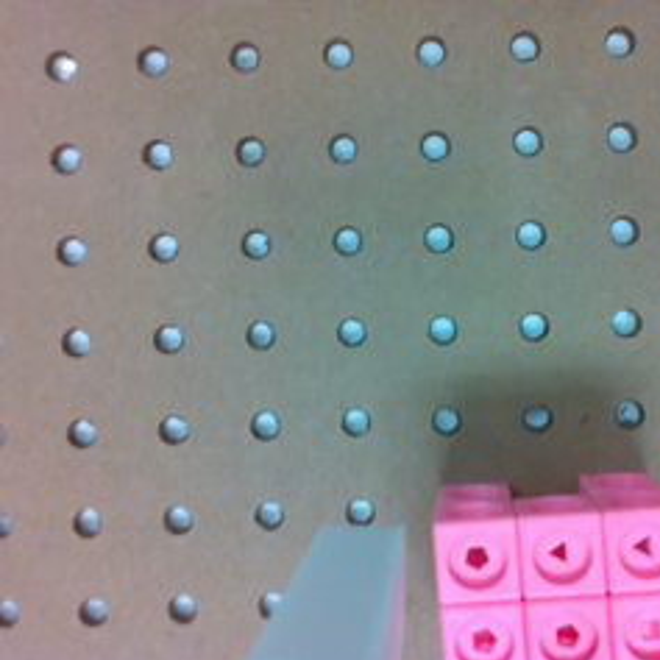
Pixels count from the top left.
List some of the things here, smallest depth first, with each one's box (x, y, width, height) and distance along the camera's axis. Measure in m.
1. pink toy block: [434, 485, 87, 119]; 0.197 m
2. pink toy block: [512, 496, 95, 103]; 0.198 m

